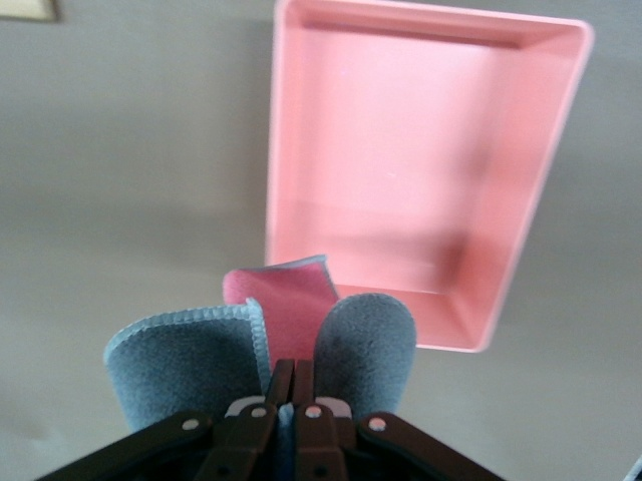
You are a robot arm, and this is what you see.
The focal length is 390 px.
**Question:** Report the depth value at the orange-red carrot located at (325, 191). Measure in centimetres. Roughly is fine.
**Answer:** I'd need a view that shows the orange-red carrot, and this one doesn't.

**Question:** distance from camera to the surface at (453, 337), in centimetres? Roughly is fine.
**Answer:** 44 cm

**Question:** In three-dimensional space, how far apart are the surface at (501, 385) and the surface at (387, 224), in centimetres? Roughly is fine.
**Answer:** 32 cm

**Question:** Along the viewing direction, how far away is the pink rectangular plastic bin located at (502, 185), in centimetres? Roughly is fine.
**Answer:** 41 cm

